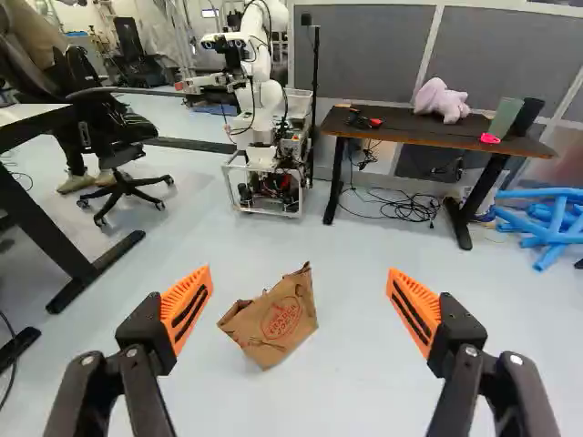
Input: From the camera, how far is the bag at (274, 320) in feet? A rough figure will do.
Output: 3 feet from the camera.
Input: Report the depth value at the dark table at (429, 128). Answer in feet. A rough figure will do.
Output: It's roughly 4 feet from the lens.
Input: distance camera pixel (290, 143)
Answer in feet. A rough figure will do.
Output: I'd estimate 5 feet.
Input: How far into the scene is pixel (374, 83), counting from the camera in feet? A rough figure will do.
Output: 5 feet from the camera.
Input: Give me the range from the camera to pixel (124, 133). Answer in feet. A rough figure will do.
Output: 4 feet.
